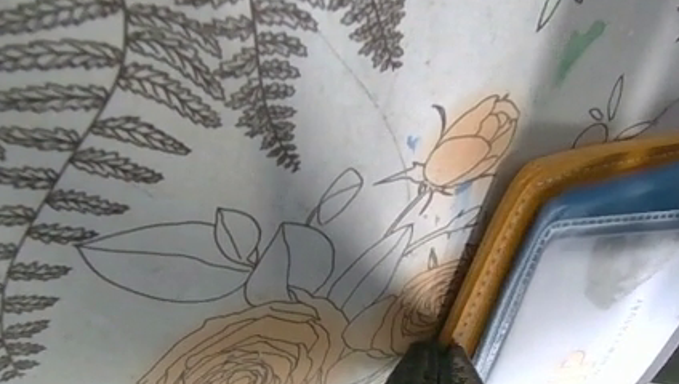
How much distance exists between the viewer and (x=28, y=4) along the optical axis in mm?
70

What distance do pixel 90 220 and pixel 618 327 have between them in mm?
120

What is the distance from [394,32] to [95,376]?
2.51 inches

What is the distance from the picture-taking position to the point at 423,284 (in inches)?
5.16

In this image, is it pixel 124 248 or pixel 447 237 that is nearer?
pixel 124 248

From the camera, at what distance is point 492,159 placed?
11.9cm

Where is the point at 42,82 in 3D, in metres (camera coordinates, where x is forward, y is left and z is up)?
(0.074, 0.029, 0.010)

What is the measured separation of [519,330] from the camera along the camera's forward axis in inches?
5.63

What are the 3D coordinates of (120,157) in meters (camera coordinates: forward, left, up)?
(0.083, 0.024, 0.004)

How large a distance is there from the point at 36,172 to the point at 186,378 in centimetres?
4.6

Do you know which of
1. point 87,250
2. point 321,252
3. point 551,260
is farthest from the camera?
point 551,260

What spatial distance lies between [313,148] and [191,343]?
1.43 inches

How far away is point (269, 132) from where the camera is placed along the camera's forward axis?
0.092 m

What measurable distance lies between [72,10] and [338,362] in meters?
0.082

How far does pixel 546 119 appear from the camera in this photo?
12.0 cm

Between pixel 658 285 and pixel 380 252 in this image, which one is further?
pixel 658 285

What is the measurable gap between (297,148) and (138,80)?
0.023 meters

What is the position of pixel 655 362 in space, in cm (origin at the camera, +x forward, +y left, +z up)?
(16.8, -8.3, -4.5)

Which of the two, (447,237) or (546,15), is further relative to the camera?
(447,237)

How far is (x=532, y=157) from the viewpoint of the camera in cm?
12.4

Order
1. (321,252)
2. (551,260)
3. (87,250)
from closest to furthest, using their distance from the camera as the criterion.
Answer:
(87,250), (321,252), (551,260)

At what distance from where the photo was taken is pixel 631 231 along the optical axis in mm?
134

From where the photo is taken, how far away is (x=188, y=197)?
0.299ft
